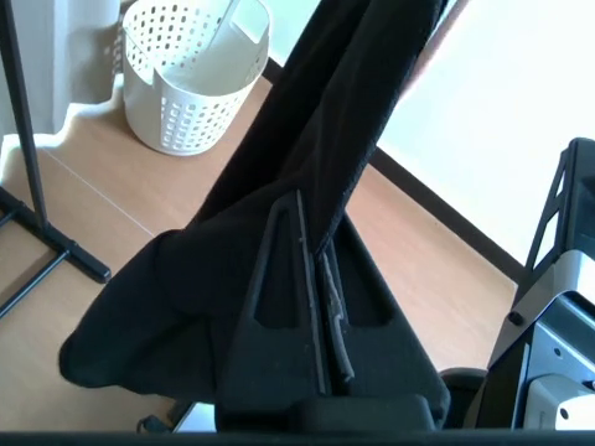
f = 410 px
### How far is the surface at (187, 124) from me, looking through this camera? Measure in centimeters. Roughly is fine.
It's roughly 110 centimeters from the lens.

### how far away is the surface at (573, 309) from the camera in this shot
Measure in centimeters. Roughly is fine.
I'd estimate 36 centimeters.

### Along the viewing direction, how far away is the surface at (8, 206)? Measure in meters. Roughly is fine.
About 0.96 meters from the camera.

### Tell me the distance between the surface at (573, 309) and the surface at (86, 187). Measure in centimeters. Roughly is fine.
Roughly 112 centimeters in a straight line.

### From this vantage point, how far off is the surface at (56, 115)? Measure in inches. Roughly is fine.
Maybe 41 inches.

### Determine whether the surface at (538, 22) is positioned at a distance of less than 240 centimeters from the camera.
Yes.

